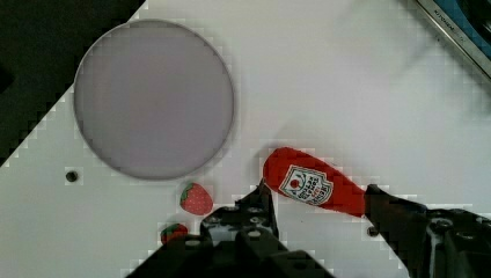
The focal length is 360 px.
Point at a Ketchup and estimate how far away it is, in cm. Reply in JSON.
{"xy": [313, 183], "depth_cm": 52.2}
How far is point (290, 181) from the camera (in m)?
0.52
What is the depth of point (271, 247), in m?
0.10
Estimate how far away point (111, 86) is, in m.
0.52
